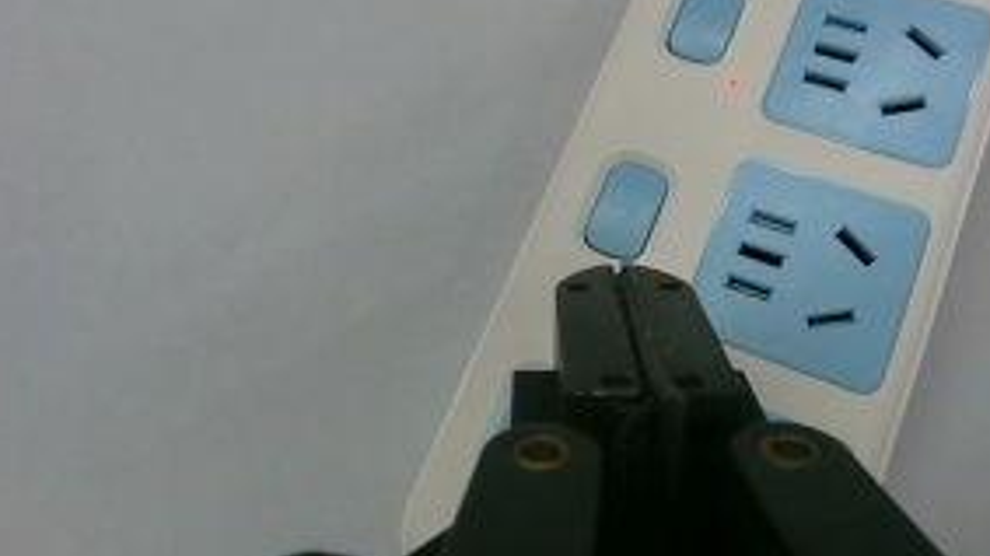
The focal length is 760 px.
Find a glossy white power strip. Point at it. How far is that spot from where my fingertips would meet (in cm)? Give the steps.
Where the fingertips would meet: at (621, 327), depth ~ 11.4 cm
Glossy white power strip: at (792, 82), depth ~ 14.1 cm
Ahead = object depth - fingertip depth = 14.1 - 11.4 = 2.7 cm
Right of the fingertips ~ 3.4 cm
Down from the fingertips ~ -4.4 cm
Total distance = sqrt(ahead**2 + right**2 + down**2) = sqrt(2.7**2 + 3.4**2 + (-4.4)**2) = 6.2 cm
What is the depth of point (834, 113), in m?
0.138
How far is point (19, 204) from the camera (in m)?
0.196
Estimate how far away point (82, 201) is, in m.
0.194
